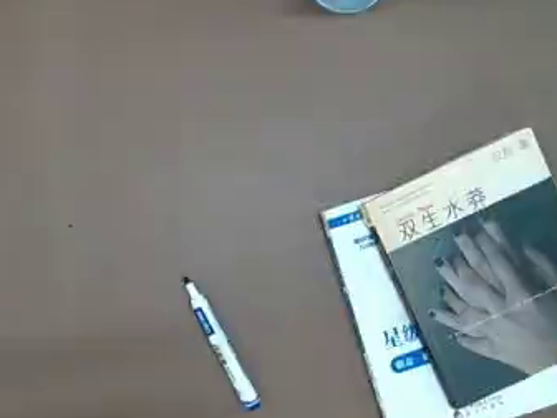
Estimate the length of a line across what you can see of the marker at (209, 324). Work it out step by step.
Actual size ≈ 13.8 cm
Endpoints: (184, 277), (254, 408)
Size in the image = √((254 - 184)² + (408 - 277)²) = 149 px
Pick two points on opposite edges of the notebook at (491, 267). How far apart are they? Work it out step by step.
Actual size ≈ 21.0 cm
Endpoints: (445, 165), (538, 371)
Size in the image = √((538 - 445)² + (371 - 165)²) = 226 px
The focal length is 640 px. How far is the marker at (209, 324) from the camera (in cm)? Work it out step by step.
Distance from the camera = focal length · actual size / size in the image = 640 · 13.8 / 149 = 59.3 cm
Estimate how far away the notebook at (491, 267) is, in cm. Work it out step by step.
Distance from the camera = focal length · actual size / size in the image = 640 · 21.0 / 226 = 59.5 cm
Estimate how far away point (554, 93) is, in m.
0.60
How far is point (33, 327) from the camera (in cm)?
59.4
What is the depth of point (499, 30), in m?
0.60
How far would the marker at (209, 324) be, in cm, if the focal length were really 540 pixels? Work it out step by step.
Distance from the camera = focal length · actual size / size in the image = 540 · 13.8 / 149 = 50.0 cm
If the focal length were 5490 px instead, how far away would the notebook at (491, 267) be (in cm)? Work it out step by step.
Distance from the camera = focal length · actual size / size in the image = 5490 · 21.0 / 226 = 510.1 cm
